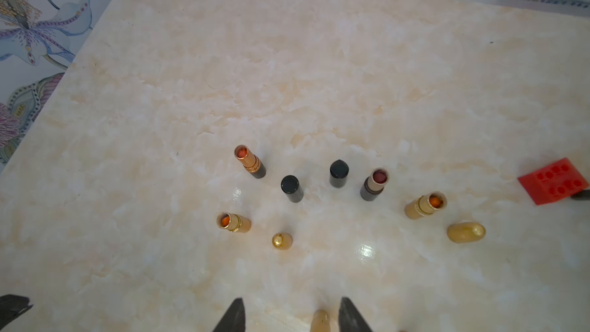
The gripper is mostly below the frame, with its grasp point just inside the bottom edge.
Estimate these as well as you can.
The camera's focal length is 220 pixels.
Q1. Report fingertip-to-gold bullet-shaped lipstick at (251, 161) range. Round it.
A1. approx. 18 centimeters

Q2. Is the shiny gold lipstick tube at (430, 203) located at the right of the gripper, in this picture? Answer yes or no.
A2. yes

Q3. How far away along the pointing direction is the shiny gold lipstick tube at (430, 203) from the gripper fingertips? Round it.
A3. approx. 12 centimeters

